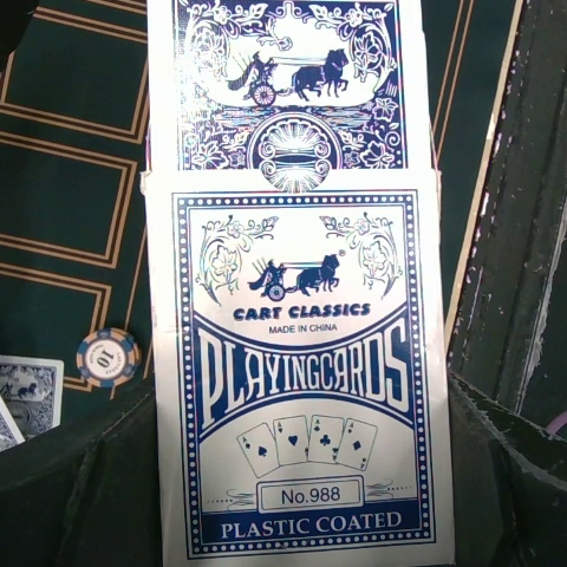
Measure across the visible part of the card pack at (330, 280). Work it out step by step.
True span ~ 6.2 cm
Edge pixels: (151, 289), (438, 276)
Span in pixels = sqrt((438 - 151)**2 + (289 - 276)**2) = 287 px
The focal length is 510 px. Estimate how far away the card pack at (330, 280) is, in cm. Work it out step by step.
Depth = focal length * true span / span in pixels = 510 * 6.2 / 287 = 11.0 cm
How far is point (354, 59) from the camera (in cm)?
11.5
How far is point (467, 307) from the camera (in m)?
0.383
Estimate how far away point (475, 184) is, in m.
0.381
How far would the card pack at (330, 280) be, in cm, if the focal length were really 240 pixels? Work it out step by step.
Depth = focal length * true span / span in pixels = 240 * 6.2 / 287 = 5.2 cm
